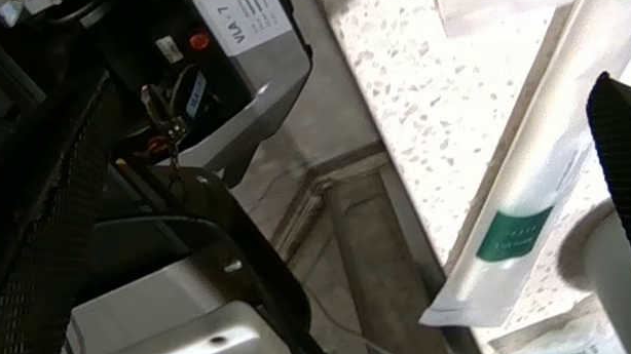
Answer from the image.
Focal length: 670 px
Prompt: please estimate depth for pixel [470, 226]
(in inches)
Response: Pixel [470, 226] is at a depth of 11.3 inches.

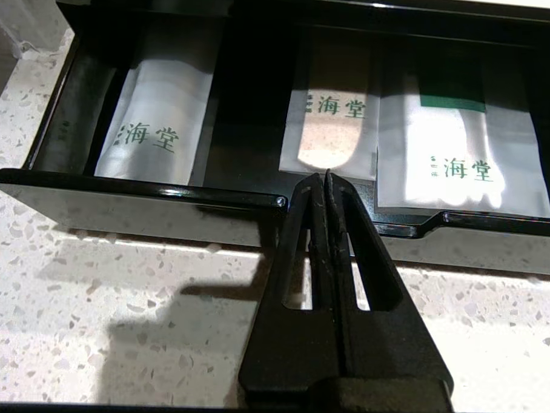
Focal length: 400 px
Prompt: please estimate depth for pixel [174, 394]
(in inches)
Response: Pixel [174, 394] is at a depth of 5.5 inches.

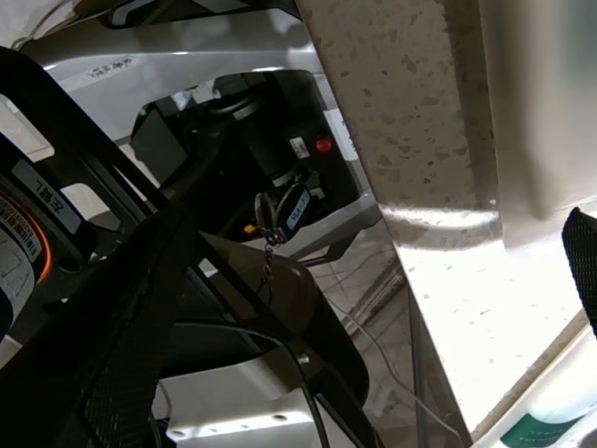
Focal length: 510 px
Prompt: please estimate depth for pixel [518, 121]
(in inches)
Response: Pixel [518, 121] is at a depth of 4.5 inches.

